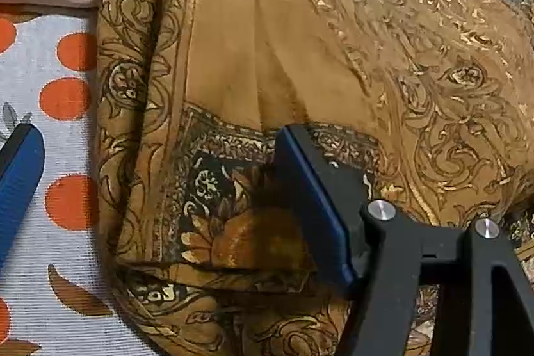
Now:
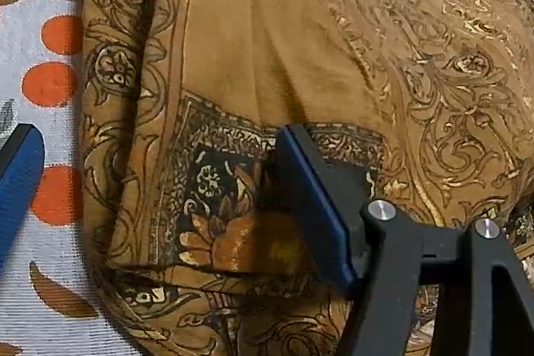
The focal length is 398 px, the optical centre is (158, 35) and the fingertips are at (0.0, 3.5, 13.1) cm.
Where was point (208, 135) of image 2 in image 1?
[206, 143]
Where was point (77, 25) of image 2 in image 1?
[91, 43]
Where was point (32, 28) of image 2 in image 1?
[48, 45]
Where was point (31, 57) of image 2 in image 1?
[47, 73]
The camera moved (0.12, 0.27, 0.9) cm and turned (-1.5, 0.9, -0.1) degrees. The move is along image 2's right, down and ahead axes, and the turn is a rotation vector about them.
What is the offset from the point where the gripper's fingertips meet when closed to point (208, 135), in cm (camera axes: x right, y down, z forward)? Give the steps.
Same point in image 1: (206, 143)
Lens distortion: small
Without the rotation = (206, 143) rotated by (1.5, -0.9, 0.1) degrees = (199, 132)
Parallax in x = 199 - 208 = -9 px, too small to triangulate
Depth ~ 10.5 cm
Right of the camera = (x - centre x) * depth / focal length = (208 - 158) * 10.5 / 398 = 1.3 cm
Down from the camera = (y - centre y) * depth / focal length = (135 - 35) * 10.5 / 398 = 2.6 cm
From the fingertips = (right, down, depth) - fingertips = (1.3, 2.6, 10.5) - (0.0, 3.5, 13.1) = (1.3, -0.9, -2.6) cm
Between the fingers? maybe
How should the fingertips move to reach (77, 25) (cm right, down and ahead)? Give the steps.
Same point in image 1: (91, 43)
Lens distortion: small
Without the rotation = (91, 43) rotated by (1.5, -0.9, 0.1) degrees = (85, 32)
Parallax in x = 85 - 77 = 8 px, too small to triangulate
Depth ~ 14.8 cm
Right of the camera = (x - centre x) * depth / focal length = (77 - 158) * 14.8 / 398 = -3.0 cm
Down from the camera = (y - centre y) * depth / focal length = (25 - 35) * 14.8 / 398 = -0.4 cm
From the fingertips = (right, down, depth) - fingertips = (-3.0, -0.4, 14.8) - (0.0, 3.5, 13.1) = (-3.0, -3.9, 1.7) cm
Between the fingers? no
